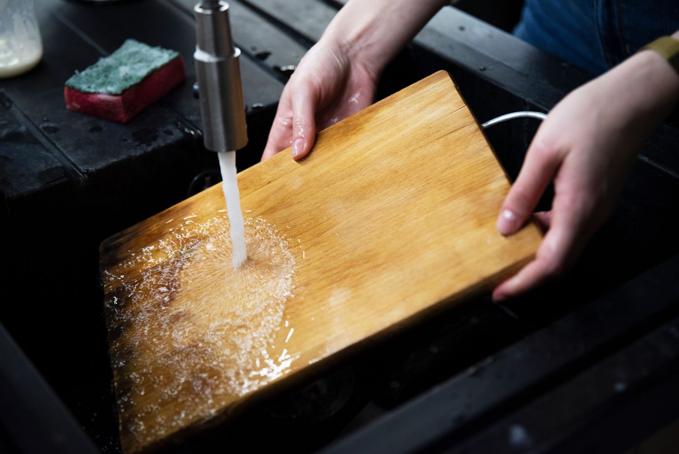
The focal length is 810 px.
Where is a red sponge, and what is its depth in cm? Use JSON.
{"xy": [125, 82], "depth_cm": 62.0}
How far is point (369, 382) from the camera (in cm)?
54.2
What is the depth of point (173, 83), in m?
0.661
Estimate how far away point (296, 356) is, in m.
0.457
